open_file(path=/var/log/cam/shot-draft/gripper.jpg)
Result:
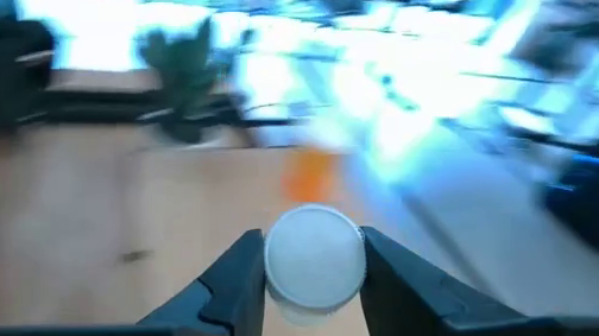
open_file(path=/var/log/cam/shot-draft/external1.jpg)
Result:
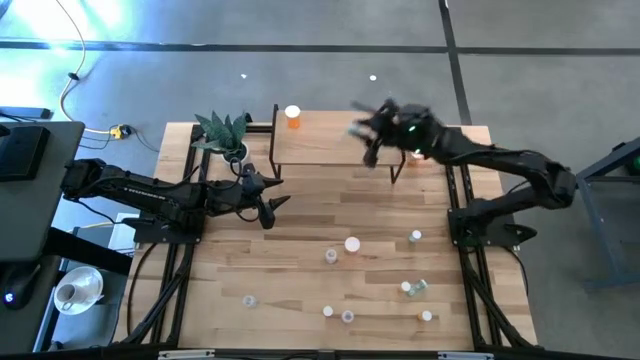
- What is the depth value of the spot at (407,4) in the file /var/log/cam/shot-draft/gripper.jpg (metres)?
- roughly 3.01 metres
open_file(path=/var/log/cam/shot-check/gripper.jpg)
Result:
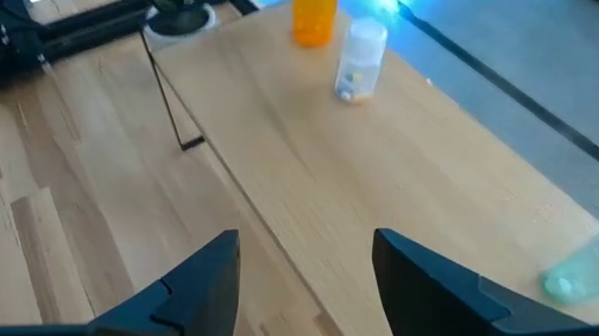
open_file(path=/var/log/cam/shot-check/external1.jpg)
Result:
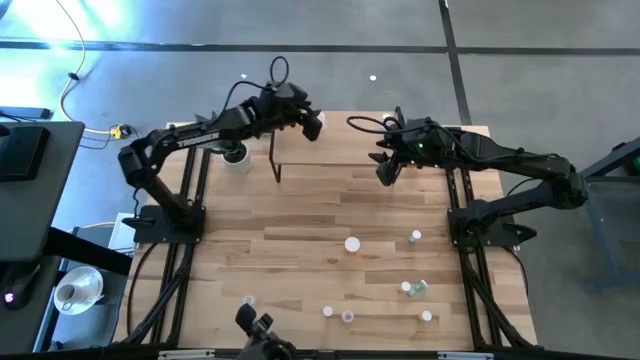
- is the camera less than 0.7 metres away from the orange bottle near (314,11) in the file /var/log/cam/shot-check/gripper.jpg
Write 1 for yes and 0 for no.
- 1
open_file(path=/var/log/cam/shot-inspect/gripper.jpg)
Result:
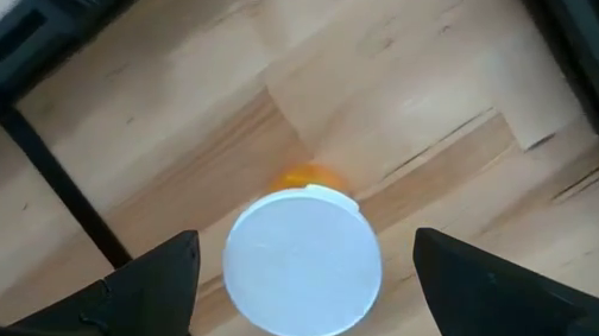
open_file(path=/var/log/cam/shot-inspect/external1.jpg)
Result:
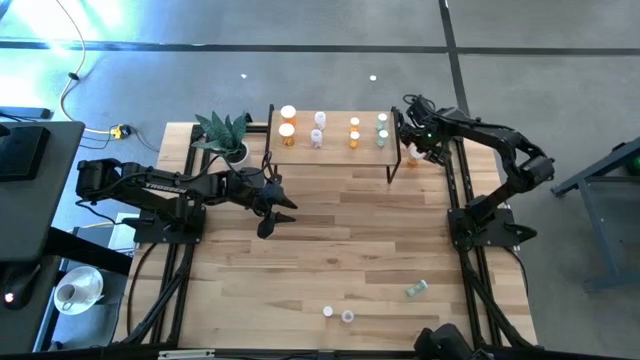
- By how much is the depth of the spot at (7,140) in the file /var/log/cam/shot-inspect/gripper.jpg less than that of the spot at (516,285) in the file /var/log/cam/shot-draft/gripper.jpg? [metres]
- 1.75 metres
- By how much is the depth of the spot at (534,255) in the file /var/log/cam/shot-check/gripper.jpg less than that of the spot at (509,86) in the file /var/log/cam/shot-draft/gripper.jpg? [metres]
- 3.08 metres
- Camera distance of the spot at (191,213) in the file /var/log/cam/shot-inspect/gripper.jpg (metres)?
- roughly 0.18 metres
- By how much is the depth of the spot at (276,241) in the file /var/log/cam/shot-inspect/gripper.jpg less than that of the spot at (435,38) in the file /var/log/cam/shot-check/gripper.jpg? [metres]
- 1.93 metres
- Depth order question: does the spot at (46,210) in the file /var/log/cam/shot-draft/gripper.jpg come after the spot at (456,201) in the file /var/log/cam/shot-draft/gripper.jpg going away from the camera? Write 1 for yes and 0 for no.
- 0
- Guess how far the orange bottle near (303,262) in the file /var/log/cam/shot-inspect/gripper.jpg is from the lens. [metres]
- roughly 0.11 metres
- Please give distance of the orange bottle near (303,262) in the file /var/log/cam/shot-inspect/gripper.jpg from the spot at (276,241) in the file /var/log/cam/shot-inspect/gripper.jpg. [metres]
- roughly 0.01 metres
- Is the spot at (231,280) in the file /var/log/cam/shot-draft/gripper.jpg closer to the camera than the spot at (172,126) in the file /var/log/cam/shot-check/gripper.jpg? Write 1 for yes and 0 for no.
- 1
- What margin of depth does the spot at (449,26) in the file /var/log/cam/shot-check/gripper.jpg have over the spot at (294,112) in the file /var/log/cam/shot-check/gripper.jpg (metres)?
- roughly 1.78 metres
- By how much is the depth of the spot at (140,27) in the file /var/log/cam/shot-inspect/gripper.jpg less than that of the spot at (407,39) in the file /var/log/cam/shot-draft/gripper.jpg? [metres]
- 3.10 metres
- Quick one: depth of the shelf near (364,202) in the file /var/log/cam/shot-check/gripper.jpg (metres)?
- roughly 0.28 metres
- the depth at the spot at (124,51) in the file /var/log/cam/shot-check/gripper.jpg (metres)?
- roughly 0.58 metres
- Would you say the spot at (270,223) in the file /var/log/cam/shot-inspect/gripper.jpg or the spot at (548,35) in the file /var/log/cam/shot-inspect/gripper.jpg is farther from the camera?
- the spot at (548,35) in the file /var/log/cam/shot-inspect/gripper.jpg
